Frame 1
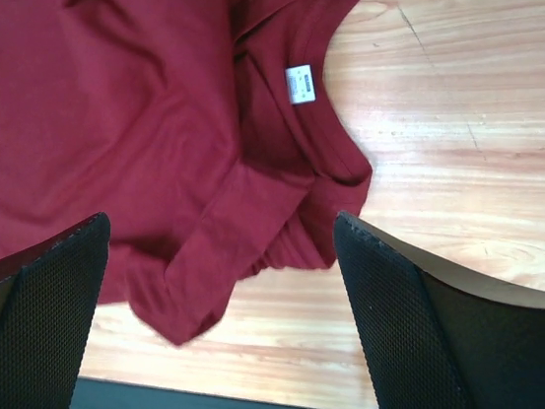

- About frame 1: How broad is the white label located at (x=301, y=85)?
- 18mm
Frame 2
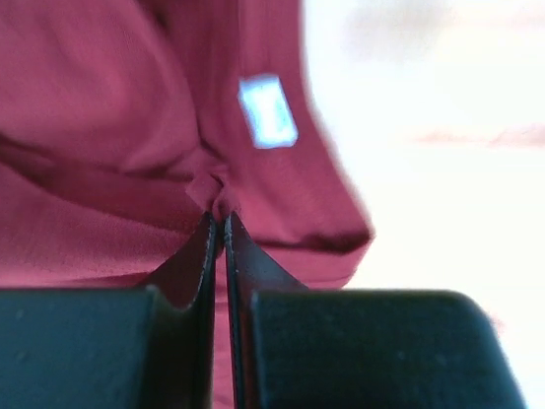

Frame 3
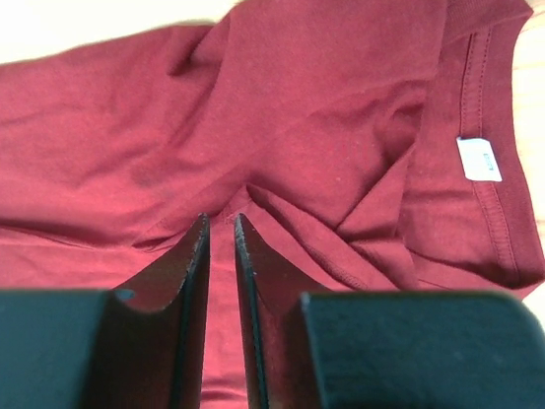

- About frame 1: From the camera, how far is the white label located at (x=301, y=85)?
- 276mm
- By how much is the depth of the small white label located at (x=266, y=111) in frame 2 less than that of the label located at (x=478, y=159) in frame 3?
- 50mm
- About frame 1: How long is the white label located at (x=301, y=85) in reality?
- 26mm
